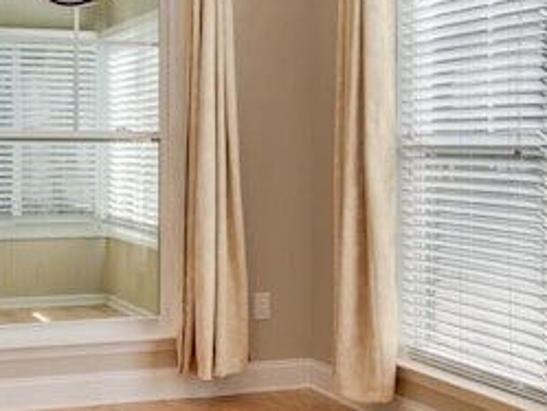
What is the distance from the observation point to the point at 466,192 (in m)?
3.81

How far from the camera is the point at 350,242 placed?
4167 millimetres

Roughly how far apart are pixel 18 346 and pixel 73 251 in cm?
47

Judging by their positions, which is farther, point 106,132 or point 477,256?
point 106,132

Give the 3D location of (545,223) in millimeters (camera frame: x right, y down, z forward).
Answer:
(856, 53, 3403)

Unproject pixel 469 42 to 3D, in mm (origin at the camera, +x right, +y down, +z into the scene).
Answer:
(684, -571, 3738)

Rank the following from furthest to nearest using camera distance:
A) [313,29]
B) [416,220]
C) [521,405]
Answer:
[313,29]
[416,220]
[521,405]

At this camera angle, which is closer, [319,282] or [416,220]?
[416,220]

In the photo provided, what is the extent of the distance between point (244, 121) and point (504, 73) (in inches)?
59.2

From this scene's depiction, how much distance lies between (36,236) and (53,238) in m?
0.08

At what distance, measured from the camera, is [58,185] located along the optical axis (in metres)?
4.59

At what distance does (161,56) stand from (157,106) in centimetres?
23

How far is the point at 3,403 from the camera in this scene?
442 centimetres

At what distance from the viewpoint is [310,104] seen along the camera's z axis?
486 centimetres

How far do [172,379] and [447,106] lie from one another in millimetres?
1752

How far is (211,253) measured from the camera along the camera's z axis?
4530 mm

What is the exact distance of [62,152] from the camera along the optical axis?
4.59 metres

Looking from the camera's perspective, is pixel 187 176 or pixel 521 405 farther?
pixel 187 176

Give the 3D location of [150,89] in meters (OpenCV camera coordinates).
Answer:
(-0.55, -0.52, 4.71)

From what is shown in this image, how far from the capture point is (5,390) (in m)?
4.43

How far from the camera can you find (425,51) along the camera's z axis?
3.99 metres

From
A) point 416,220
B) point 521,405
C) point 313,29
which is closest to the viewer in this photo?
point 521,405

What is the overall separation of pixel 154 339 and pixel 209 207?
0.64 m
